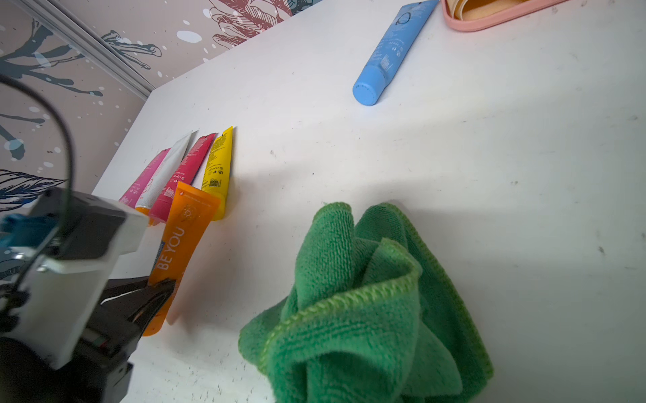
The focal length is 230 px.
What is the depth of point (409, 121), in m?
0.182
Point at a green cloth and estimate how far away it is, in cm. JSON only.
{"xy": [371, 333], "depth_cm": 5.9}
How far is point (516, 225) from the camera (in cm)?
13.0
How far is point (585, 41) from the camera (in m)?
0.143
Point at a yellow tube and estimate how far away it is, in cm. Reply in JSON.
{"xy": [218, 164], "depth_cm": 27.4}
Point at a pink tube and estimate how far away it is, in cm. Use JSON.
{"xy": [185, 174], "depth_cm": 31.5}
